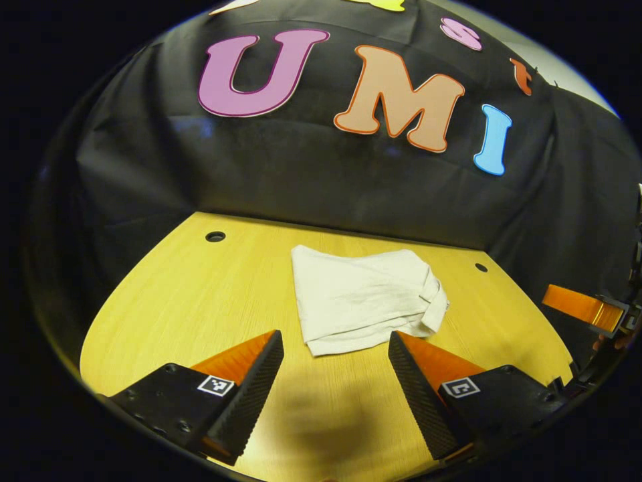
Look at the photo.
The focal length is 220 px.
Comparing how far the yellow wooden table near [193, 301] and the surface at [441, 177] are from the camera, the farther is the surface at [441, 177].
Between the surface at [280, 219] and the surface at [291, 363], the one that lies farther from the camera is the surface at [280, 219].
Relative to the camera, the surface at [455, 249] sits at a depth of 615 millimeters.
The surface at [455, 249] and the surface at [441, 177] sit about 302 millimeters from each other.
Measured from the camera, the surface at [400, 178] is 474 millimeters away.
